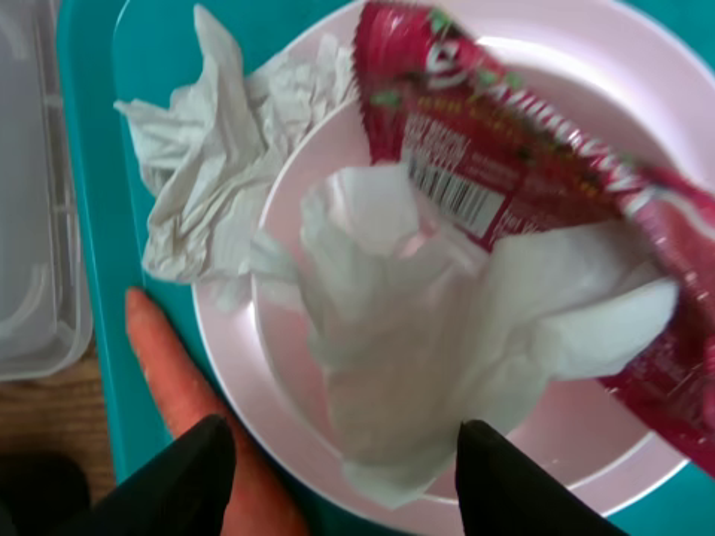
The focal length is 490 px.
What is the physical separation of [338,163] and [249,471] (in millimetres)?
114

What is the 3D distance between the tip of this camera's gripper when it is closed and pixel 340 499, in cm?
8.3

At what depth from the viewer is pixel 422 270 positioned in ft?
0.455

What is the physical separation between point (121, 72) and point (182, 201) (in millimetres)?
114

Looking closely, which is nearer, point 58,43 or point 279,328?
point 279,328

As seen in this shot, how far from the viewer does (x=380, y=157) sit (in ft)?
0.473

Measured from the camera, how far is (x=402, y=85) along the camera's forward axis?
11.2 cm

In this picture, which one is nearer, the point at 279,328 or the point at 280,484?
the point at 279,328

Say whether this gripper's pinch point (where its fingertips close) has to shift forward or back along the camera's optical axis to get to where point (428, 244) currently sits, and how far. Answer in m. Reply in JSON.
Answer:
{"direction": "forward", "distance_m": 0.048}

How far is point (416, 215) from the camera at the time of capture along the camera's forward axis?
0.146m

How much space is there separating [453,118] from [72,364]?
0.190m

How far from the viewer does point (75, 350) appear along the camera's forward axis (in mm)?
199

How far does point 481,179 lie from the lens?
0.431 feet

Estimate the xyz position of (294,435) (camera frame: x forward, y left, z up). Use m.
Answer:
(0.172, 0.023, -0.060)

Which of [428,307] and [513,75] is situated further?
[428,307]

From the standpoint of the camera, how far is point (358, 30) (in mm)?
103

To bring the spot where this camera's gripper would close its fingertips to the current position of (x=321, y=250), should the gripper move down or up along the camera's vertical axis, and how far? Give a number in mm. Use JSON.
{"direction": "up", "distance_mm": 39}

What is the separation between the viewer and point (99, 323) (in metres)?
0.190

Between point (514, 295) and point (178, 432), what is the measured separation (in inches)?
5.39

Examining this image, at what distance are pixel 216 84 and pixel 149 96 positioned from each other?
9.4 cm

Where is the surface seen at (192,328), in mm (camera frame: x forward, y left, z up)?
(196, 67, -25)

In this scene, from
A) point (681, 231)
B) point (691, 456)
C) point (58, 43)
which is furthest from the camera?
point (58, 43)

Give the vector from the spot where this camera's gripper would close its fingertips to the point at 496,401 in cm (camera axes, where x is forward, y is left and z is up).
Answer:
(0.8, -3.3, 0.6)

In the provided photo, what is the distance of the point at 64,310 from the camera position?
0.664ft

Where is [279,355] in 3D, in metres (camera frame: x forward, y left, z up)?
(0.141, 0.023, -0.025)

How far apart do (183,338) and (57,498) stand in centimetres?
8.2

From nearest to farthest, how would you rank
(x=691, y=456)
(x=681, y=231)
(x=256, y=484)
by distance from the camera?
(x=681, y=231), (x=691, y=456), (x=256, y=484)
